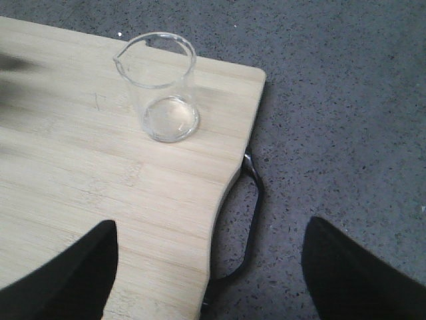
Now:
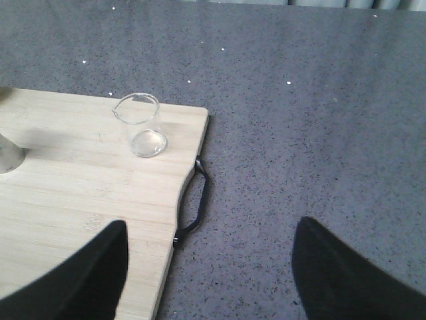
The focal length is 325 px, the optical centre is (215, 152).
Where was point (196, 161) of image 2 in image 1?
[245, 157]
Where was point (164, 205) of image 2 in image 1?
[189, 232]
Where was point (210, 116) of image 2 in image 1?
[266, 82]
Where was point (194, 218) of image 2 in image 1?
[237, 257]
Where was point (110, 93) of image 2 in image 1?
[120, 34]
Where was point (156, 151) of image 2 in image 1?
[182, 134]
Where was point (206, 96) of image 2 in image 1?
[260, 50]
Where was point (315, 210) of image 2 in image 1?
out of view
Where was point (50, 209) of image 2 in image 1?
[3, 217]
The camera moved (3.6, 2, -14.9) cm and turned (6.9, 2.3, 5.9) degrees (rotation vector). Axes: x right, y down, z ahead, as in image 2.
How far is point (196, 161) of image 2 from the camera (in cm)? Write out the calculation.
Same point in image 1: (245, 157)
Lens distortion: small
Without the rotation = (245, 157) rotated by (-6.9, -2.3, -5.9) degrees = (234, 194)
Parallax in x = 234 − 196 = 38 px
Pixels from centre = 234 − 215 = 19 px
Depth = (focal length × move right − pixels from centre × move ahead) / parallax = (325 × 3.6 − 19 × (-14.9)) / 38 = (1170 − (-283.1)) / 38 = 1453.1 / 38 = 38.2 cm
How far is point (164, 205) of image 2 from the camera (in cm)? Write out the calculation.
Same point in image 1: (189, 232)
Lens distortion: small
Without the rotation = (189, 232) rotated by (-6.9, -2.3, -5.9) degrees = (185, 278)
Parallax in y = 278 − 205 = 73 px
Pixels from centre = 278 − 152 = 126 px
Depth = (focal length × move down − pixels from centre × move ahead) / parallax = (325 × 2 − 126 × (-14.9)) / 73 = (650 − (-1877.4)) / 73 = 2527.4 / 73 = 34.6 cm
